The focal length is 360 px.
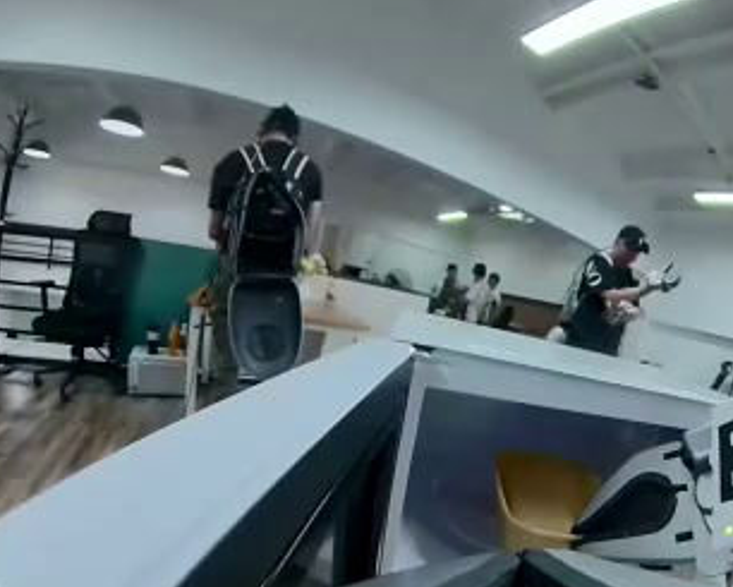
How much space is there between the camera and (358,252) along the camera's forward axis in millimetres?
5528

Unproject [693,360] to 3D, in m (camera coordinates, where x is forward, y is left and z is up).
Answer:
(3.415, -4.238, -0.748)

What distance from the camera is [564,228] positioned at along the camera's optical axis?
149.57 inches

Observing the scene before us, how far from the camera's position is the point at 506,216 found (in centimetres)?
550.3

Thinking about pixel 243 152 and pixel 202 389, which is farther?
pixel 202 389

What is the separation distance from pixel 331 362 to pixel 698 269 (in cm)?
552.1

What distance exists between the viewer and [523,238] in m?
5.512

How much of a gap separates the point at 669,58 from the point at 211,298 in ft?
11.836

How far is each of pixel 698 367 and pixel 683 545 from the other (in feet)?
17.210

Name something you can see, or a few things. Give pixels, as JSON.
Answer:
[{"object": "door", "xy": [120, 545]}, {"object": "container", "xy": [537, 497]}]

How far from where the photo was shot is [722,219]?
3.352 metres

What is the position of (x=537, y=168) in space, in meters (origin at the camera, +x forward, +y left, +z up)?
(3.616, -1.722, 1.424)

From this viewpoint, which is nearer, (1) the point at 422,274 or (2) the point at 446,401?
(2) the point at 446,401

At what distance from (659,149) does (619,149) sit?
532mm

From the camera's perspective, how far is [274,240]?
1.698 meters

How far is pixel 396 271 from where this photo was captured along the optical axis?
5593mm

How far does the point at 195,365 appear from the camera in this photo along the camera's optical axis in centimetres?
198.8

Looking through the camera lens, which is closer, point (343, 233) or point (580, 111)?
point (580, 111)
